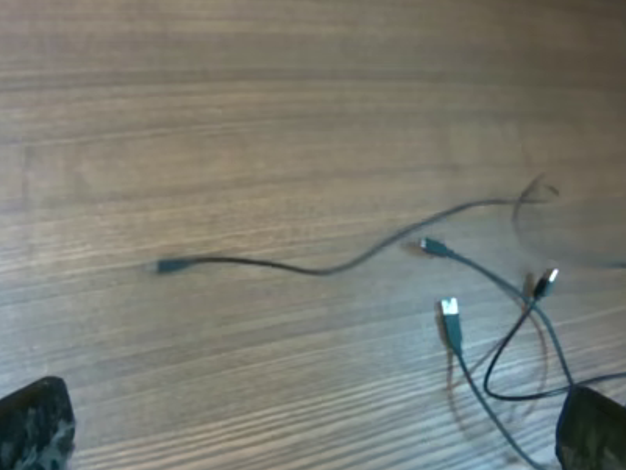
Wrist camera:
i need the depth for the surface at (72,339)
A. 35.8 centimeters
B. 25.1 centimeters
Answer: A
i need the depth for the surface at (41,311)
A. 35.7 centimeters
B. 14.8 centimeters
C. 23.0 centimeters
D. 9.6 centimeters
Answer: A
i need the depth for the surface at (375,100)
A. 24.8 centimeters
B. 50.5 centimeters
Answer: B
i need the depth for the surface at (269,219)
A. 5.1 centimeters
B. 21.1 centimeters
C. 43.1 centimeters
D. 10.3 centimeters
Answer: C
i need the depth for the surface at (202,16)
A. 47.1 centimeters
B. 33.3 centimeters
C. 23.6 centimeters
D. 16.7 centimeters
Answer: A
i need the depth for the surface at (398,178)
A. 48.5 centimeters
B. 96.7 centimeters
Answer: A
